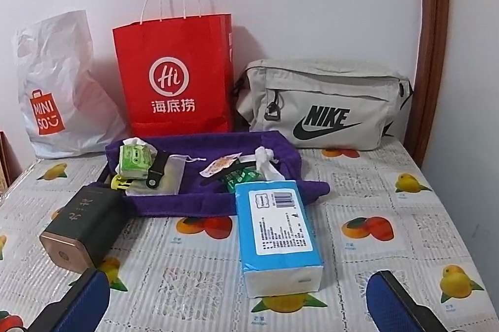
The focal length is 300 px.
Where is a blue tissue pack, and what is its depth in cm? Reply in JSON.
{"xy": [280, 257], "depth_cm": 32.4}
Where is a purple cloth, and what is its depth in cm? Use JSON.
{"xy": [203, 201], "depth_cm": 45.2}
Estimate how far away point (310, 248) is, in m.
0.33
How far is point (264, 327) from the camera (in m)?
0.31
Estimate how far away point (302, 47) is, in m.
0.66
